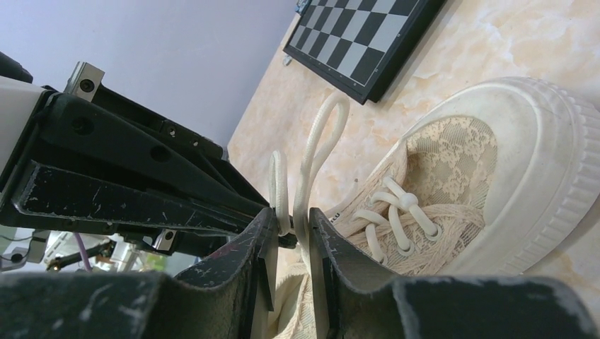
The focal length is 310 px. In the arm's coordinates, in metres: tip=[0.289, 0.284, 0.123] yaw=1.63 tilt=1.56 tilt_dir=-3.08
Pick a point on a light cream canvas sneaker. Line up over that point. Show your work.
Light cream canvas sneaker: pixel (477, 193)
Spot straight below the gripper: (297, 215)
Gap right in the picture ~ 0.061 m
Gap up in the picture ~ 0.003 m
Picture right, in the arm's axes = (cos(yaw), sin(yaw)) = (cos(1.63), sin(1.63)) = (-0.059, 0.998)
Picture up, in the arm's axes = (-sin(yaw), cos(yaw)) = (-0.998, -0.059)
Move = gap right * picture right + gap up * picture up = 0.061 * (-0.059, 0.998) + 0.003 * (-0.998, -0.059) = (-0.007, 0.061) m
Target = tip + move = (0.289, 0.284) + (-0.007, 0.061) = (0.282, 0.345) m
Length of the move = sqrt((-0.007)**2 + 0.061**2) = 0.061 m
Lined up before moving (within 0.02 m)? 0.061 >= 0.02, so no
